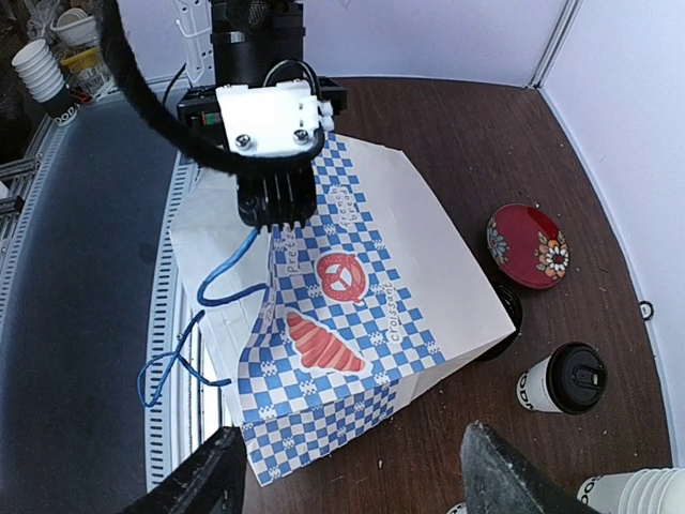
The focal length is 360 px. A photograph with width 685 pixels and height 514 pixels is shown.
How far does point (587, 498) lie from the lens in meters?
0.350

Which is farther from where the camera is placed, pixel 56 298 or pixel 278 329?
pixel 56 298

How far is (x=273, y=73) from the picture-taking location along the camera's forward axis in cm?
18.4

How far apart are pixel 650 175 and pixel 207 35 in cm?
78.4

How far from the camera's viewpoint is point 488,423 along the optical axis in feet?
1.415

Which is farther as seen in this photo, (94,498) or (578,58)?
(578,58)

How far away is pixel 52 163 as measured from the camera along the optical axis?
598 millimetres

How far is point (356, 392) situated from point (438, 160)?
486mm

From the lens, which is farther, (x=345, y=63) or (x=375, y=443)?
(x=345, y=63)

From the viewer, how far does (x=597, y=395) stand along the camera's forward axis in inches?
13.04

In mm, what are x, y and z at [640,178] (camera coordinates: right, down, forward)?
(566, -147, 533)

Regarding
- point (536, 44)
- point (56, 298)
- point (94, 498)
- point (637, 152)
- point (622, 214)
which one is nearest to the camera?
point (94, 498)

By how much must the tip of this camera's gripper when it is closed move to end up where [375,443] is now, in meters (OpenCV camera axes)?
(0.033, 0.185, 0.326)

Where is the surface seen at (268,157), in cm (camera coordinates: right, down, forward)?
(-3.2, -3.9, 14.1)

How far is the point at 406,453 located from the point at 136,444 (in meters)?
0.361

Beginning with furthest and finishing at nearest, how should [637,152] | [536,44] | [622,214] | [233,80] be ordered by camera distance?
[536,44] > [622,214] > [637,152] > [233,80]

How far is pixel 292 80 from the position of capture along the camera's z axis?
0.629ft

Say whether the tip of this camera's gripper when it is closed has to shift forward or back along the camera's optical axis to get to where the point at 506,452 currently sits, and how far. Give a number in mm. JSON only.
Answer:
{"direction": "back", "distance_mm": 20}

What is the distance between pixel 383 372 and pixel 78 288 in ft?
1.678

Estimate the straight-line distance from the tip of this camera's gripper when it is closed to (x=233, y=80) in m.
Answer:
0.191

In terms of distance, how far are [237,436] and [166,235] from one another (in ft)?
1.697

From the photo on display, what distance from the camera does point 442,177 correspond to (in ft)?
2.012

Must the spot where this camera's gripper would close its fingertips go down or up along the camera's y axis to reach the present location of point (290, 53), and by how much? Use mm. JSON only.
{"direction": "up", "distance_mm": 171}

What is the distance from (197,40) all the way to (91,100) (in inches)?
20.07

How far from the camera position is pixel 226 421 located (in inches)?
16.52

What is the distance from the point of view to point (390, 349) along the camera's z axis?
294 millimetres

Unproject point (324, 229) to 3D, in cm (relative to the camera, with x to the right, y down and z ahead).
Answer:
(-2.2, -2.4, 34.9)
